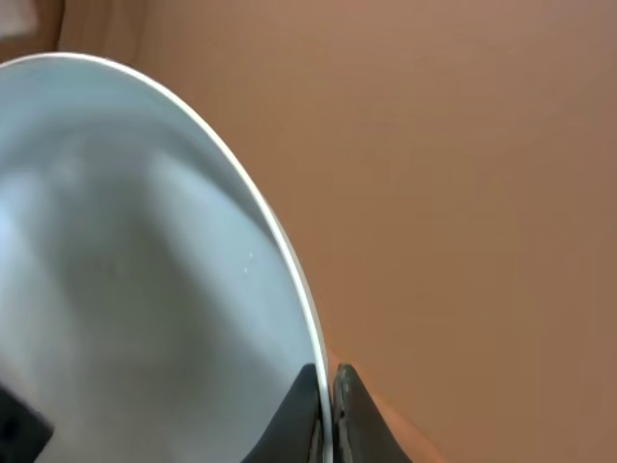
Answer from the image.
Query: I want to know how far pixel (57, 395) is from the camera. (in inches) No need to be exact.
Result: Depth: 6 inches.
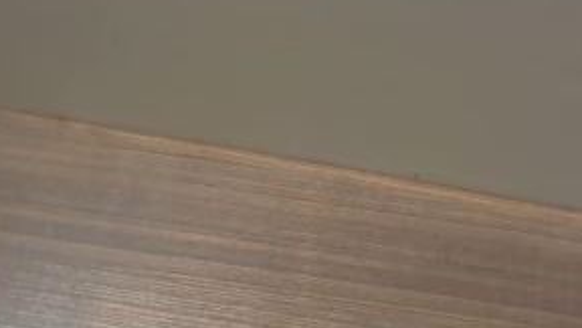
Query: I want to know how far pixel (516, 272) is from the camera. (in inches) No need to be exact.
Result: Depth: 17 inches.
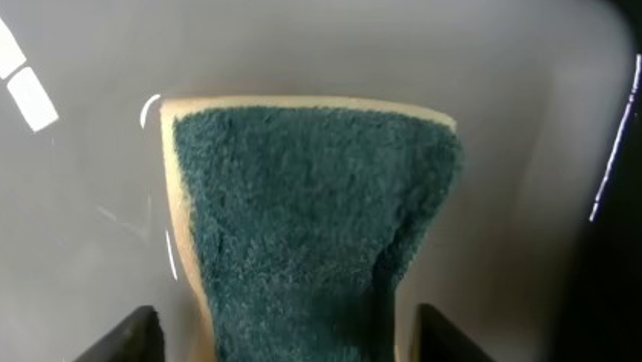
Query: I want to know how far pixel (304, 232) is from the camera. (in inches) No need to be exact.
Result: Depth: 3 inches.
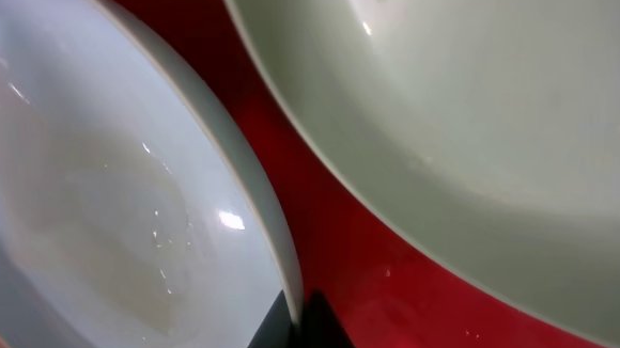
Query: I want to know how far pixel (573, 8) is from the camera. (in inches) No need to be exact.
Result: Depth: 3 inches.
